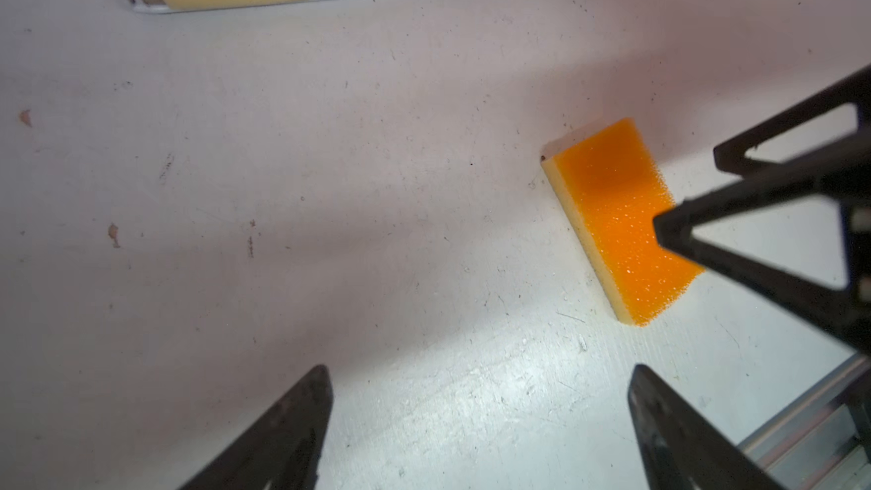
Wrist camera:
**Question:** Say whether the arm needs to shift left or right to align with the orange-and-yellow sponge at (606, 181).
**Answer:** Right.

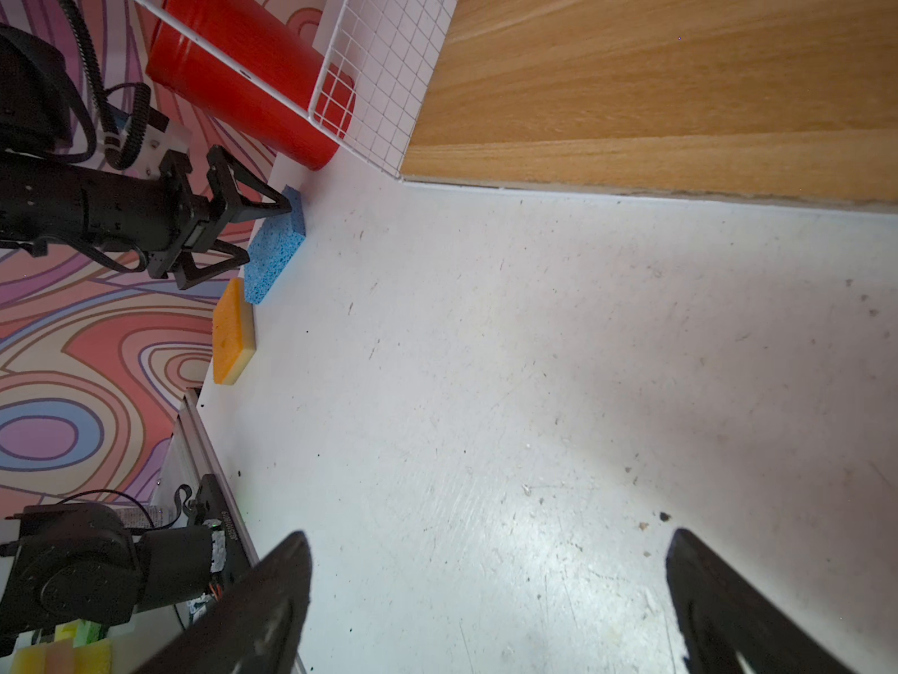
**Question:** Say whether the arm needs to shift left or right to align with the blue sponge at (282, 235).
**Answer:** Left.

